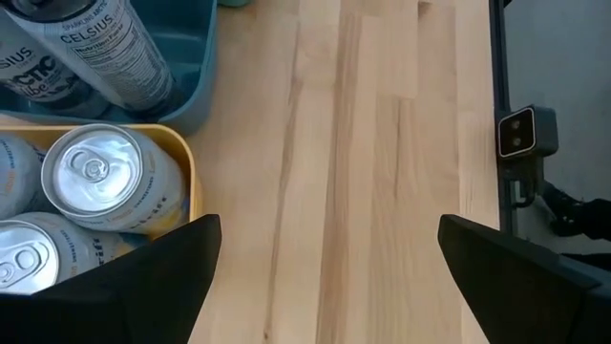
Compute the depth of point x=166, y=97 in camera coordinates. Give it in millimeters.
Approximately 267 millimeters.

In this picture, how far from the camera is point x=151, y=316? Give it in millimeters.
Approximately 68 millimeters.

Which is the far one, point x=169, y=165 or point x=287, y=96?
Point x=287, y=96.

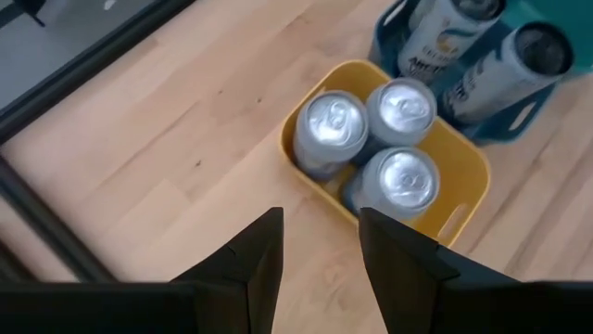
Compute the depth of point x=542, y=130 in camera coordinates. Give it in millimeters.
Approximately 419 millimeters.

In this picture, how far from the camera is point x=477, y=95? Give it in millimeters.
Approximately 305 millimeters.

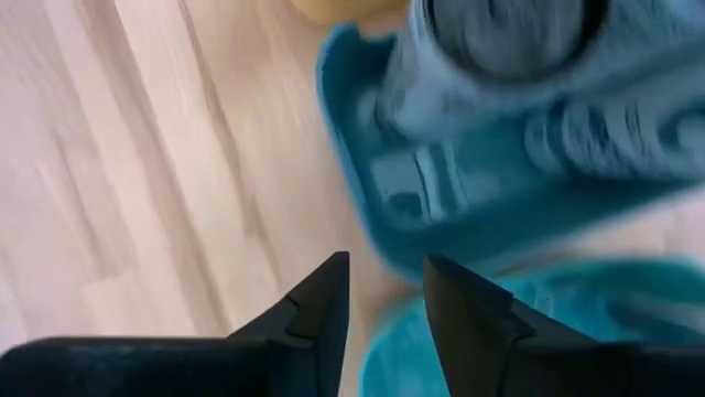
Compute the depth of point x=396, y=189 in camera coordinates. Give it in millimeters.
Approximately 256 millimeters.

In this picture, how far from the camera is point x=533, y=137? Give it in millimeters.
Approximately 242 millimeters.

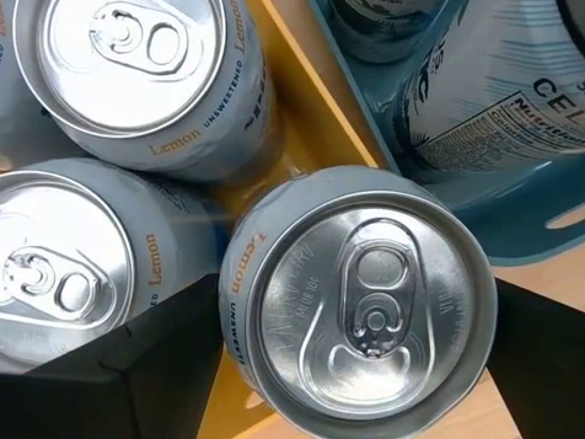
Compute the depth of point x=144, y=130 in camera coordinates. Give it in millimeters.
Approximately 106 millimeters.

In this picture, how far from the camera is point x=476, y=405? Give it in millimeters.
Approximately 222 millimeters.

